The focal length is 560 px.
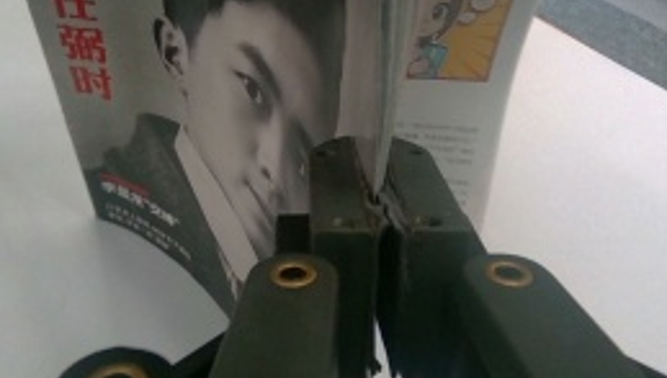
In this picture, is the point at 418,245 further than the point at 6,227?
No

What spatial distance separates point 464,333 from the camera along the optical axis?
0.069m

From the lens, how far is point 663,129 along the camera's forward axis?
37.8 cm

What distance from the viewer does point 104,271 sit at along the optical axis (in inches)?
11.36

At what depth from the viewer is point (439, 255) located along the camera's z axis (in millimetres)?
77

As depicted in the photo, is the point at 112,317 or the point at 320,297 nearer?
the point at 320,297

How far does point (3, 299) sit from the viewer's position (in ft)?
0.906

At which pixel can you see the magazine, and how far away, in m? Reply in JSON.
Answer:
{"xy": [212, 37], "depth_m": 0.165}

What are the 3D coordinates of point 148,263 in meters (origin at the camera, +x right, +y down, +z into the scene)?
(-0.097, 0.039, 0.292)

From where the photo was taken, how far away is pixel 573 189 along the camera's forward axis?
0.342 metres

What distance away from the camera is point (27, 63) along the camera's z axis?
38.5 cm

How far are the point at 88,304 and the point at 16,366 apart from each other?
4.0 centimetres

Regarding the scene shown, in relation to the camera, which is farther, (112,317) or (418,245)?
(112,317)

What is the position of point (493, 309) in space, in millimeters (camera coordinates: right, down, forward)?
(18, 14, 65)

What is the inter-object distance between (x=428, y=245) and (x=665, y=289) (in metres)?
0.282

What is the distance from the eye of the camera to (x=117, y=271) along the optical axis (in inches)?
11.38

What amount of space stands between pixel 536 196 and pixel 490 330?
292 millimetres
